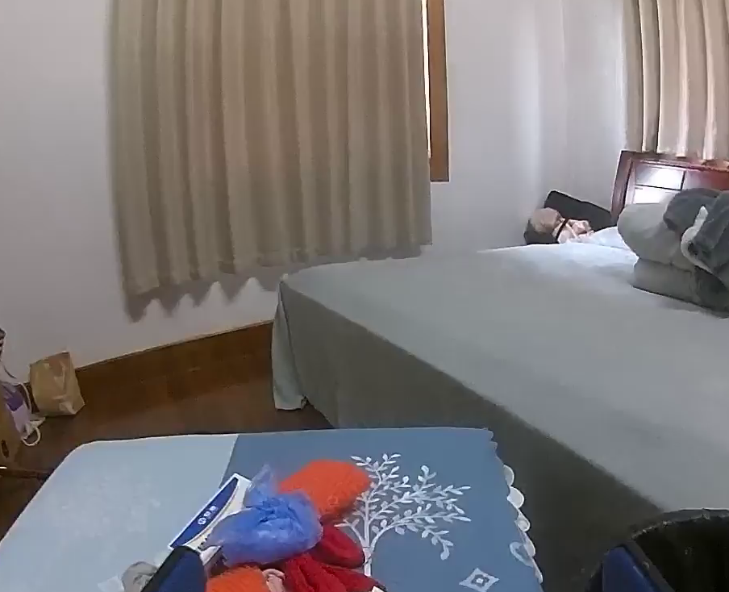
Q1. how far between the grey bed at column 606, row 356 and the blue plastic bag at column 272, row 530
(a) 0.83 meters
(b) 1.56 meters
A1. a

Q2. how far between the spot at column 231, row 307 and the spot at column 515, row 458
(a) 1.78 meters
(b) 3.02 meters
A2. a

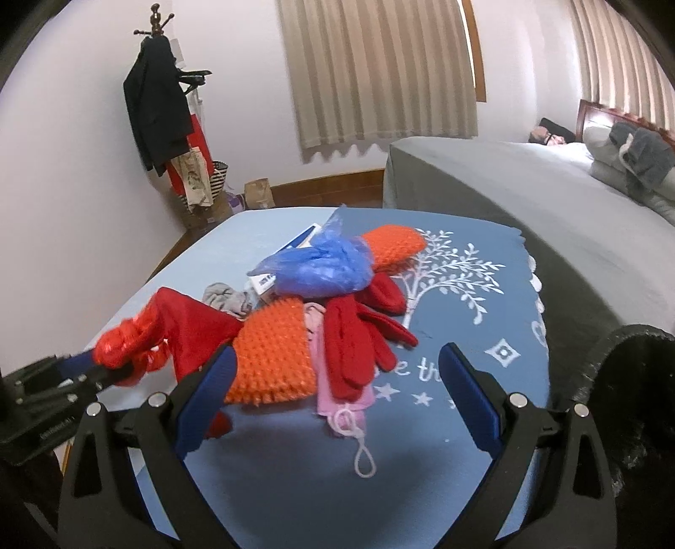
Q3. how far between the dark blue cloth at column 463, row 316 and the grey bed at column 527, row 203
(a) 0.30 meters
(b) 0.55 meters
A3. b

Q4. how far between the pink mask at column 341, row 405 and the knotted blue plastic bag at column 324, row 271
(a) 0.07 meters
(b) 0.17 meters
(c) 0.26 meters
(d) 0.11 meters
A4. d

